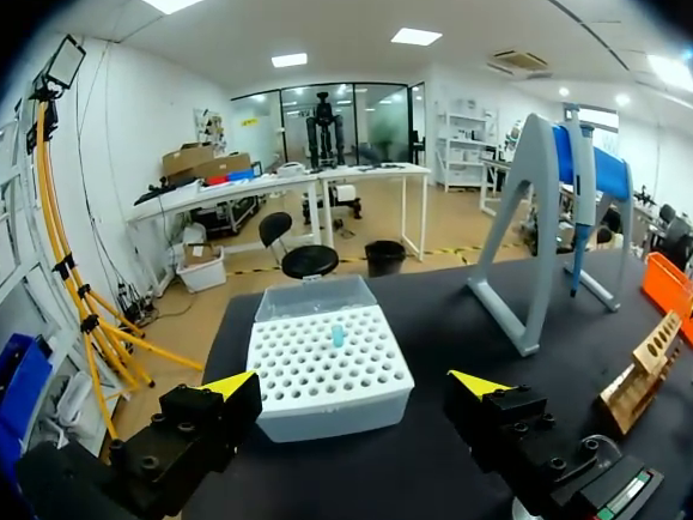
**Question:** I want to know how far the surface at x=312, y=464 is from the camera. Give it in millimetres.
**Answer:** Its depth is about 163 mm.

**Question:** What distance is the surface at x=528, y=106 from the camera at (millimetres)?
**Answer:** The surface at x=528, y=106 sits about 3629 mm away.

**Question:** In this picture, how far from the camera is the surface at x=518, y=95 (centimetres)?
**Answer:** Its depth is about 353.5 cm.

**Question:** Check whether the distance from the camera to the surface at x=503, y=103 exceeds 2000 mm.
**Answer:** yes

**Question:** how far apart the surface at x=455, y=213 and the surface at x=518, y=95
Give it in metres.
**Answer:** approx 3.636 m

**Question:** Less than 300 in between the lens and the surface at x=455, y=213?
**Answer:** yes

